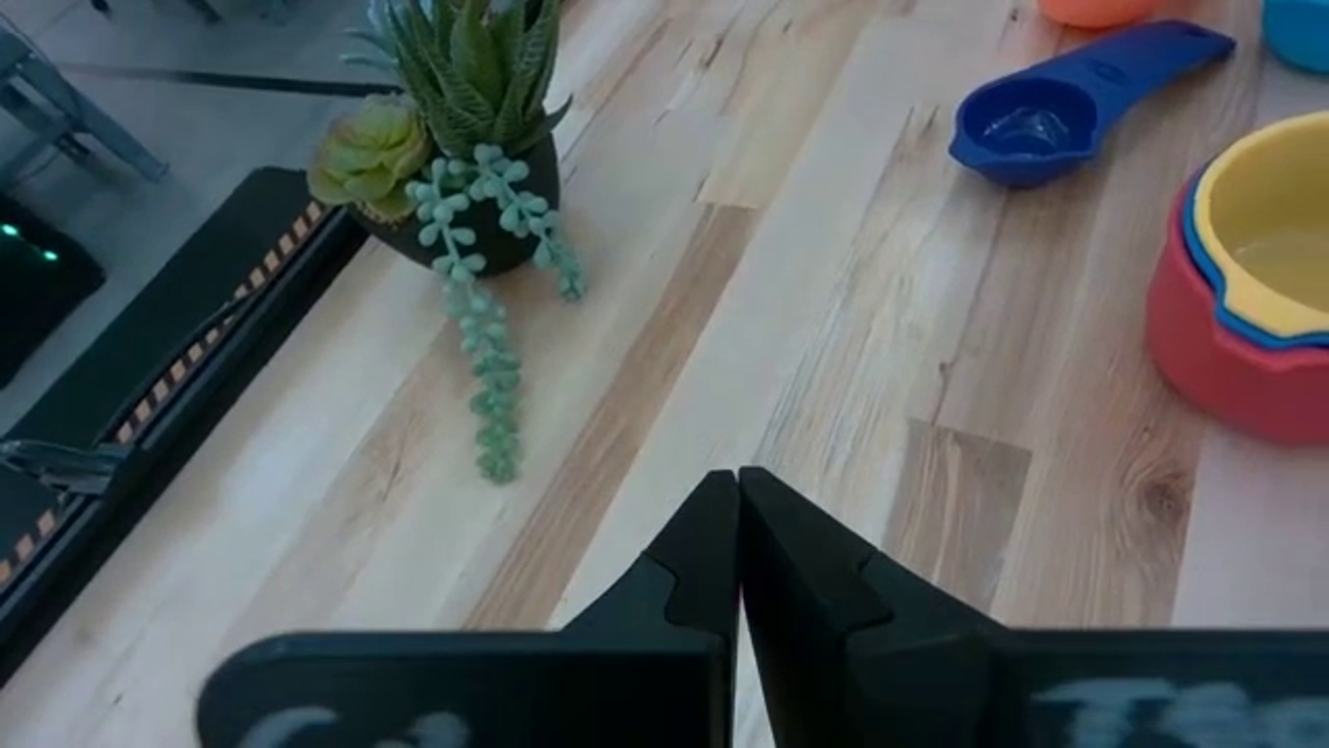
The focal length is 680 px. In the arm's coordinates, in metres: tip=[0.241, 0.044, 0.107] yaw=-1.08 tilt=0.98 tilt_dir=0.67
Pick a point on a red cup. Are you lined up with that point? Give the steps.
Red cup: pixel (1261, 387)
Going straight down, the gripper lands at: (806, 663)
Gap right in the image ≈ 0.129 m
Gap up in the image ≈ 0.052 m
Image right, in the arm's axes = (cos(yaw), sin(yaw)) = (cos(-1.08), sin(-1.08)) = (0.471, -0.882)
Image up, in the arm's axes = (-sin(yaw), cos(yaw)) = (0.882, 0.471)
Move = gap right × image right + gap up × image up = 0.129 × (0.471, -0.882) + 0.052 × (0.882, 0.471) = (0.107, -0.089) m
Target = tip + move = (0.241, 0.044) + (0.107, -0.089) = (0.348, -0.045) m
Distance to move = √(0.107² + (-0.089)²) = 0.139 m
Lined up (within 0.02 m)? 0.139 ≥ 0.02, so no
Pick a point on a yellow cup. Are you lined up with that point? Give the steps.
Yellow cup: pixel (1261, 194)
Going straight down, the gripper lands at: (806, 663)
Gap right in the image ≈ 0.154 m
Gap up in the image ≈ 0.114 m
Image right, in the arm's axes = (cos(yaw), sin(yaw)) = (cos(-1.08), sin(-1.08)) = (0.471, -0.882)
Image up, in the arm's axes = (-sin(yaw), cos(yaw)) = (0.882, 0.471)
Move = gap right × image right + gap up × image up = 0.154 × (0.471, -0.882) + 0.114 × (0.882, 0.471) = (0.173, -0.082) m
Target = tip + move = (0.241, 0.044) + (0.173, -0.082) = (0.414, -0.038) m
Distance to move = √(0.173² + (-0.082)²) = 0.191 m
Lined up (within 0.02 m)? 0.191 ≥ 0.02, so no
